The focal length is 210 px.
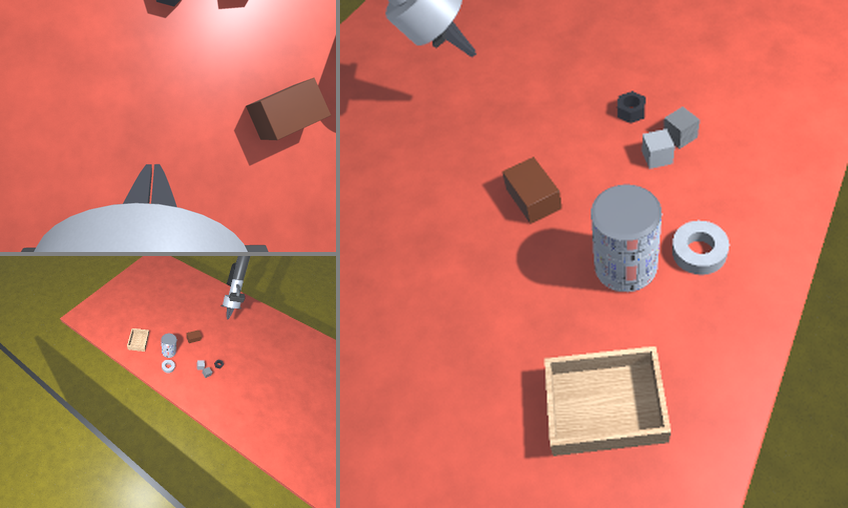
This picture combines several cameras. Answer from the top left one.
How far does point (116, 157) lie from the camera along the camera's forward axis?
249 millimetres

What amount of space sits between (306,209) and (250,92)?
15.9 centimetres

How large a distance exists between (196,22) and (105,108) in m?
0.15

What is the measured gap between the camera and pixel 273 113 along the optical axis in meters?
0.23

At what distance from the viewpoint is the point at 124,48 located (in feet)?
0.84

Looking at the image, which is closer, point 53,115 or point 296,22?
point 53,115

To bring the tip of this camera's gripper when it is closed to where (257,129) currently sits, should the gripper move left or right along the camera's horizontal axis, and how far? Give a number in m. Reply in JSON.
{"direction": "right", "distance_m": 0.118}

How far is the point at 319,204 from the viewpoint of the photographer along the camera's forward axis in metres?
0.27

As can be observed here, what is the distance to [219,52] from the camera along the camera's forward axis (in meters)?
0.27

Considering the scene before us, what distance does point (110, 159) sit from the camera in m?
0.25

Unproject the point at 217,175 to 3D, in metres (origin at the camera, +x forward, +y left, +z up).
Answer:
(0.257, -0.059, -0.060)

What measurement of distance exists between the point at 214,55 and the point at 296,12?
0.401 ft

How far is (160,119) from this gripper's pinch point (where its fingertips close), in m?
0.12

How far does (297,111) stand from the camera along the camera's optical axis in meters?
0.23

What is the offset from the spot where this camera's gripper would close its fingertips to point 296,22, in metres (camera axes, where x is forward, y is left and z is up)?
(0.135, -0.175, 0.160)

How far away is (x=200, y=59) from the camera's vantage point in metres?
0.26

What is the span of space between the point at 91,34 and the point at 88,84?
0.196ft

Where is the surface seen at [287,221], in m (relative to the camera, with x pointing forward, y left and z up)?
(0.261, -0.146, -0.117)

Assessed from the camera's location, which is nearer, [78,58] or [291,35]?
[78,58]

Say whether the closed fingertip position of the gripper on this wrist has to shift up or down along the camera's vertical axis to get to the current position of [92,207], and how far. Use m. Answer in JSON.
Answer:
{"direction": "down", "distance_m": 0.066}

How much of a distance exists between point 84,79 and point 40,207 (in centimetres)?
15.2

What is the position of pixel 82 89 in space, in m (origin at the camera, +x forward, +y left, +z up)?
(0.250, 0.100, 0.043)

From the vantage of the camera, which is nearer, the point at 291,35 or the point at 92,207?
the point at 92,207

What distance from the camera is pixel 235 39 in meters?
0.27

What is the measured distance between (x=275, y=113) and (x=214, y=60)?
9.5 centimetres
